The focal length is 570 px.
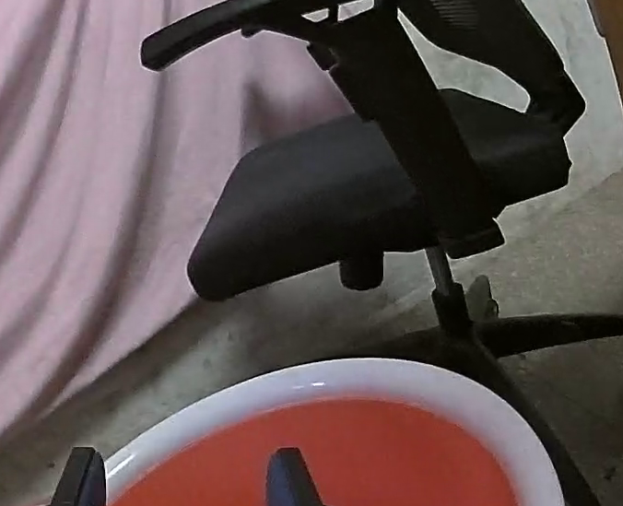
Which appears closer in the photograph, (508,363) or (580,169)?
(508,363)

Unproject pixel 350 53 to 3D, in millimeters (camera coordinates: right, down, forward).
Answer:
(36, -153, 422)

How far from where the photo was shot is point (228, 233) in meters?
0.586

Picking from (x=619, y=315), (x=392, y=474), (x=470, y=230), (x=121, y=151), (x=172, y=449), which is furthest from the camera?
(x=121, y=151)

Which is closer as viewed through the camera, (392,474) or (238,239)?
(392,474)

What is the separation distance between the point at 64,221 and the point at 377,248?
641 millimetres

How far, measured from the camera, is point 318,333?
1235mm

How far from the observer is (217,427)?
33.1 cm

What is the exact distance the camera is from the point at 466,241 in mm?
491

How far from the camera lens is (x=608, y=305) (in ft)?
3.402

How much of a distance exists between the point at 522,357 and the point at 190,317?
2.188 ft

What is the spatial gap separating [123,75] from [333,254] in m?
0.605

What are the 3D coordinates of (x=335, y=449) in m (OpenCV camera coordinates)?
(0.017, 0.112, 0.314)

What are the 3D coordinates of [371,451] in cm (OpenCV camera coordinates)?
(3.7, 10.8, 30.2)

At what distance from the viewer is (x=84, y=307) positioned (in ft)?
3.146

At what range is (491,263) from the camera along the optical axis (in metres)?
1.335

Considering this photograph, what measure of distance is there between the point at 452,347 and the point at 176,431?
56.3 cm

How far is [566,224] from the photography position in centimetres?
136.4

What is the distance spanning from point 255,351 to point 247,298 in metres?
0.123

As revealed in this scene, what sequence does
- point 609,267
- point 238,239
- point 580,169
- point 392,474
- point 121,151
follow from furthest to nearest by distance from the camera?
point 580,169
point 609,267
point 121,151
point 238,239
point 392,474

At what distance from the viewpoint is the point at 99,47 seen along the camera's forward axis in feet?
3.018

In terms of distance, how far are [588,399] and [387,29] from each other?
2.424 ft

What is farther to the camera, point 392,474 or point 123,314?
point 123,314
